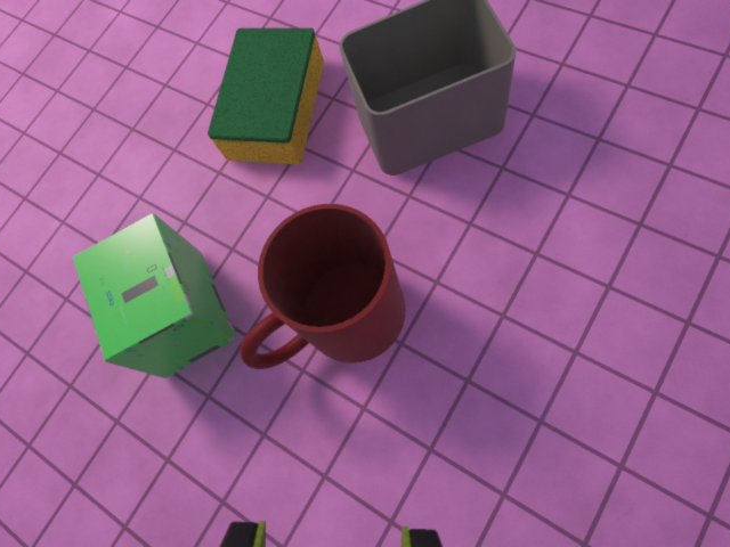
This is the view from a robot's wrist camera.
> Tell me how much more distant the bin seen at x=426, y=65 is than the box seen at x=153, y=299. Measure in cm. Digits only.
9.6
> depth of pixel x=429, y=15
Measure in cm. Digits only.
38.4
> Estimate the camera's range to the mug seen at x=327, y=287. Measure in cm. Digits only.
39.7
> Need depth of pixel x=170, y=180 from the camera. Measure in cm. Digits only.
45.4
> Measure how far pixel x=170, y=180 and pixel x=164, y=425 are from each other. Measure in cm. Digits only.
20.4
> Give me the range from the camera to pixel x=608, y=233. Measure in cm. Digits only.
38.2
